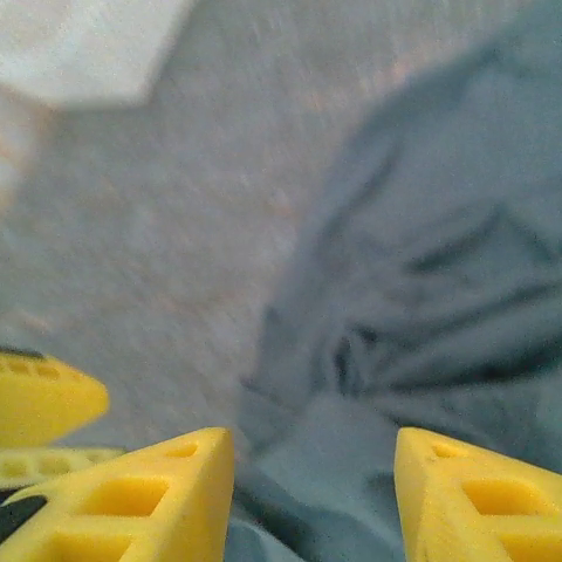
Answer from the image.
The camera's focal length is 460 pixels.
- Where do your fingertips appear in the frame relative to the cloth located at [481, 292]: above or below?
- Below
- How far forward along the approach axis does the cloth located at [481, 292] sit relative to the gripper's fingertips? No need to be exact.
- 5 in
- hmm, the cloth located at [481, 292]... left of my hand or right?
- Right
